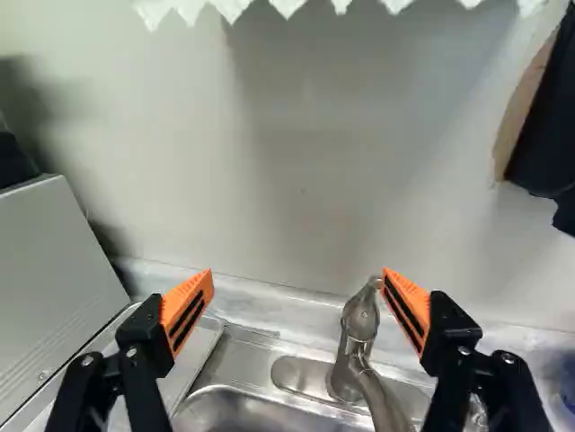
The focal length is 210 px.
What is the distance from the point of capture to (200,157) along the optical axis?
33.9cm

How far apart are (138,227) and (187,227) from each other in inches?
4.85

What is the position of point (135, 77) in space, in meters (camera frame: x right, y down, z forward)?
(-0.230, -0.210, 0.301)

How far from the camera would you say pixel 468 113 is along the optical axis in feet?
0.781

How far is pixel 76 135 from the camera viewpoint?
37.3 cm

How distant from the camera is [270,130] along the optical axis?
29.6 cm

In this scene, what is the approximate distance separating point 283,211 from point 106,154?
336 millimetres

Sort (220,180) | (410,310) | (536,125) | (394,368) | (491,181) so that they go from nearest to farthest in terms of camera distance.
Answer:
(410,310) < (536,125) < (491,181) < (220,180) < (394,368)

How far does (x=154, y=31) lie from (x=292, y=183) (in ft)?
0.862

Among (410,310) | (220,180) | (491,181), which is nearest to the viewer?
(410,310)

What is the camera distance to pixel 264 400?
35.1 cm

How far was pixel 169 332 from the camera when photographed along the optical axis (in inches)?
4.73

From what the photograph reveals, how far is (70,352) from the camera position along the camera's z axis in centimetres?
37.0

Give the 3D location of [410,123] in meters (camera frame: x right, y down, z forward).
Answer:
(0.137, -0.121, 0.256)

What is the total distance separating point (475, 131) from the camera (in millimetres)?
244

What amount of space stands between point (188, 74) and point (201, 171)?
13.3 cm

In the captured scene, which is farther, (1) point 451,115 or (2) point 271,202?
(2) point 271,202

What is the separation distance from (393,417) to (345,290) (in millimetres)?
232

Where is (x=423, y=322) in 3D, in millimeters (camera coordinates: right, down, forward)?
(72, 55, 121)

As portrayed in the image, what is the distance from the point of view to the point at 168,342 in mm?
119

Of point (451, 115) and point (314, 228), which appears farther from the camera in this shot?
point (314, 228)

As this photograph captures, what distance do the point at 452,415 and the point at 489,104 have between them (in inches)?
11.67
